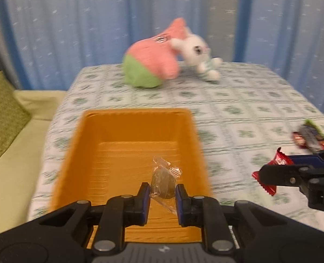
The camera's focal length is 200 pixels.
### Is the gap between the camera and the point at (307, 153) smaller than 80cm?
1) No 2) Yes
2)

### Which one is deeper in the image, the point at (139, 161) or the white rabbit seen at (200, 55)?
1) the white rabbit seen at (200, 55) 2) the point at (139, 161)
1)

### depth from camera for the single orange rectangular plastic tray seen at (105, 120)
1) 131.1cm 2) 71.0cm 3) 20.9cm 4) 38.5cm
4)

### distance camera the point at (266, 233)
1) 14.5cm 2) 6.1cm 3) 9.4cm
2)

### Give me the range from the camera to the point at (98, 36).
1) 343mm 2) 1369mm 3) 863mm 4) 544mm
3)

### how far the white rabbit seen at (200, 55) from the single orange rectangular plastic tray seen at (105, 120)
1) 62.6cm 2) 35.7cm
2)

